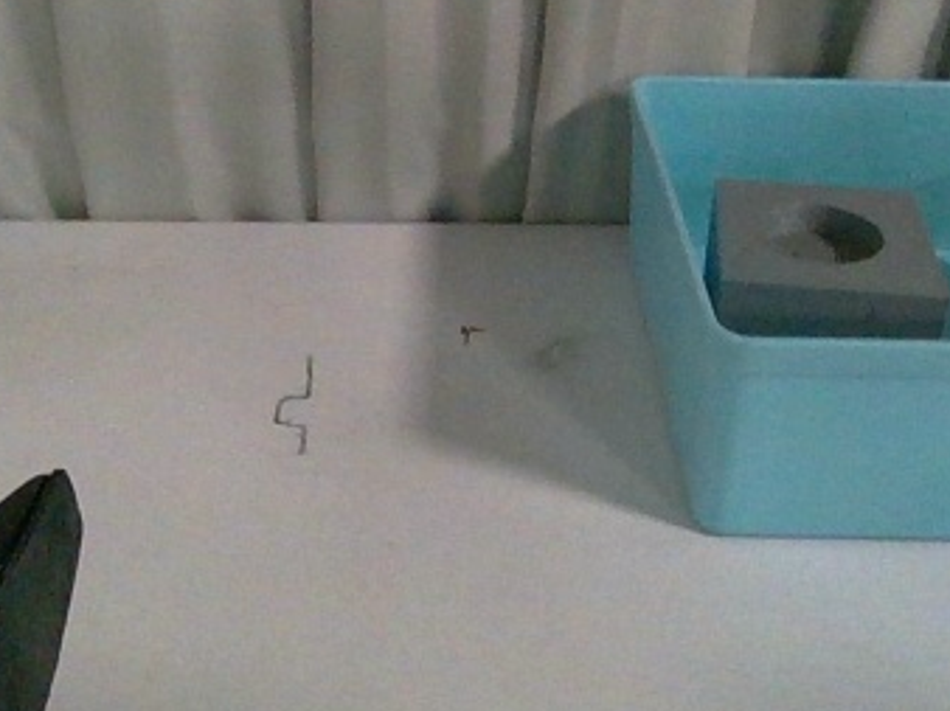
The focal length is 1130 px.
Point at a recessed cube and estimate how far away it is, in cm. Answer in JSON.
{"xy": [808, 259], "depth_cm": 47.1}
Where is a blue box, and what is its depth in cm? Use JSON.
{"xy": [808, 436], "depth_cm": 41.3}
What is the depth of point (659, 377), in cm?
53.7
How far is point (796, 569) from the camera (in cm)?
43.9
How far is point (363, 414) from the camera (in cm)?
51.9
